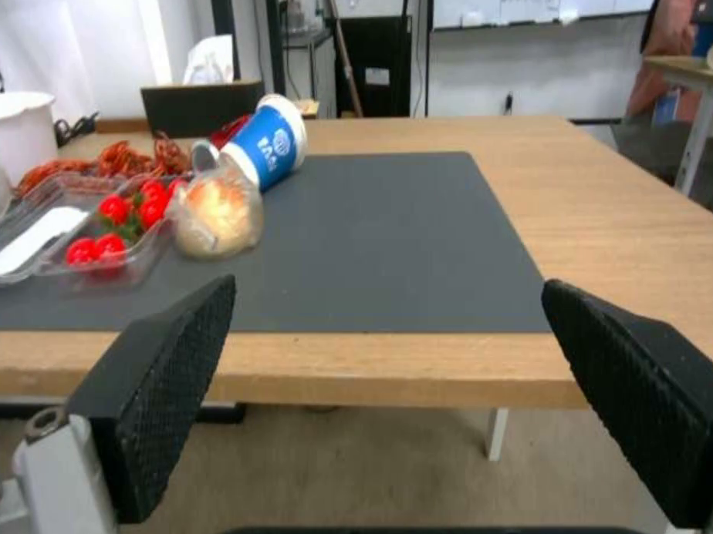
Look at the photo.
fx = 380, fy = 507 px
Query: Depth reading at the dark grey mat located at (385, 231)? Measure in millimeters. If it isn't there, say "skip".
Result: 386 millimetres.
